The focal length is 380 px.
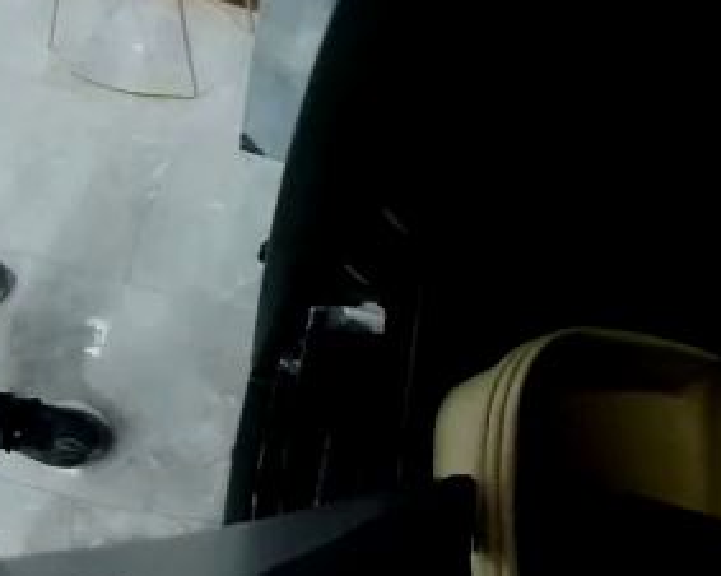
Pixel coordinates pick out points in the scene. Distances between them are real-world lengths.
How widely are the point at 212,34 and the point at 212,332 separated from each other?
2.772ft

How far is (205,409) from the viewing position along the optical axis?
2.426 ft

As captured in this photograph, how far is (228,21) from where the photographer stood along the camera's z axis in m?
1.07

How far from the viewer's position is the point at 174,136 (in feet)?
3.00

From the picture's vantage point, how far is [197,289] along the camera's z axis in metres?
0.82

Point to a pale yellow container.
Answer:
(620,449)

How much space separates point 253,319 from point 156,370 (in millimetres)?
210

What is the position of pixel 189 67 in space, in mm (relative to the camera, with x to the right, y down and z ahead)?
(-484, -569, 984)

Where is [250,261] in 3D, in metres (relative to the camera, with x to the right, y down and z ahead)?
(-0.237, -0.057, 0.866)

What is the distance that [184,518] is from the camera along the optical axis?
65.7 centimetres

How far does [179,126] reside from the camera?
92.5cm

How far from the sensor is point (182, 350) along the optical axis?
0.77 metres

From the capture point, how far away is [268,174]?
94.8 centimetres
